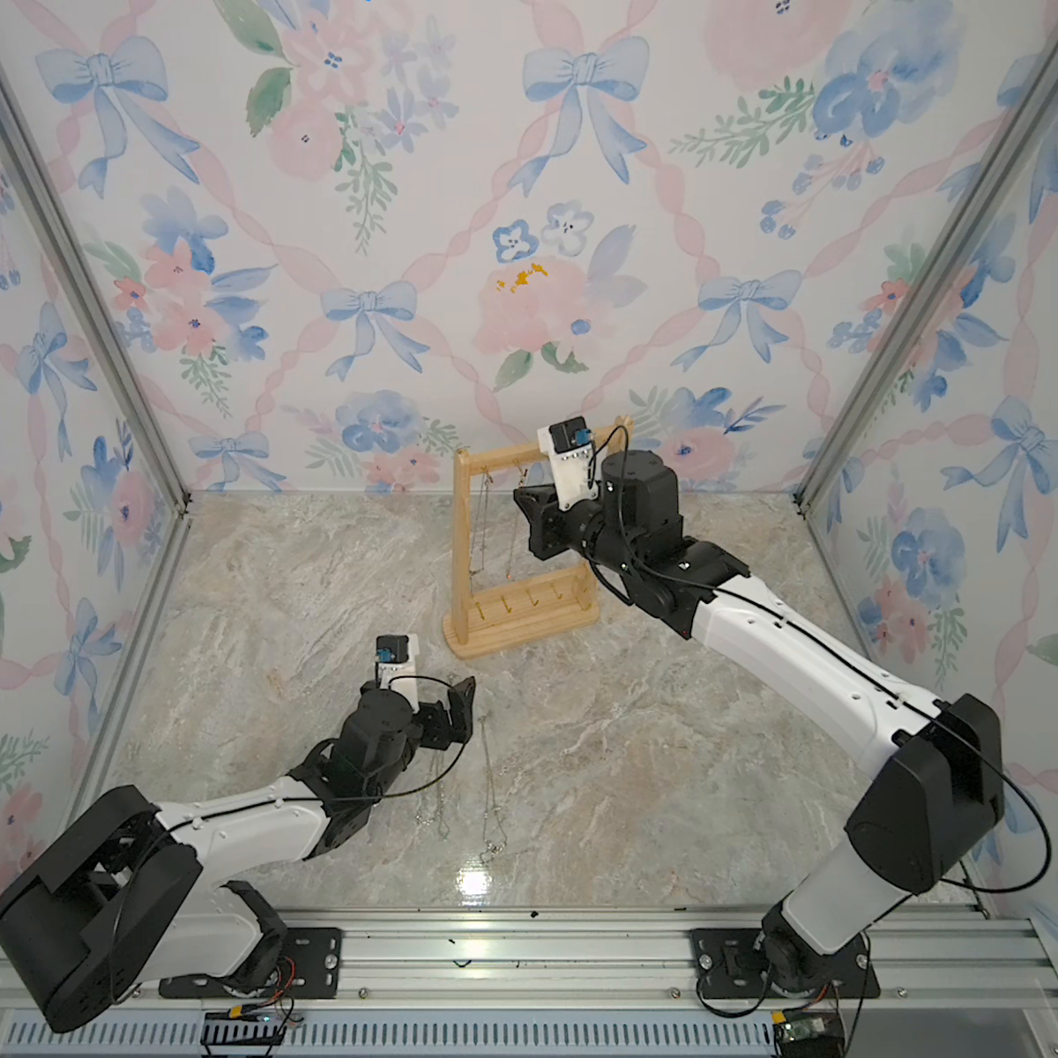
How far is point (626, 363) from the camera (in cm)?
106.0
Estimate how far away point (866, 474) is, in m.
1.112
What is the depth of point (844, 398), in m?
1.107
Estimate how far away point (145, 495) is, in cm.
116.8
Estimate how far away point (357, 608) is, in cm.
107.8
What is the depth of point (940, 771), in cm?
43.6
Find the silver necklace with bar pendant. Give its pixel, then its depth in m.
(487, 475), 0.779 m
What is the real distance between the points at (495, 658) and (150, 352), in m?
0.723
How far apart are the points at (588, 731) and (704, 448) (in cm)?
57.8
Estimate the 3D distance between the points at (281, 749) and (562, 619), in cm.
46.8
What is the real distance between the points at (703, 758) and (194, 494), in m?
0.999
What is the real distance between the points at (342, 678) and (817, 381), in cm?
90.2
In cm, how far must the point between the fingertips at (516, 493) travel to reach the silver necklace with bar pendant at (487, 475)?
4.6
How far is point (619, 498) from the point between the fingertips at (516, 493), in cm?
20.6
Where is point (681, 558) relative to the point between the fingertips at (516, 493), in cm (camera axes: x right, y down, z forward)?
13.4, 8.1, -19.3
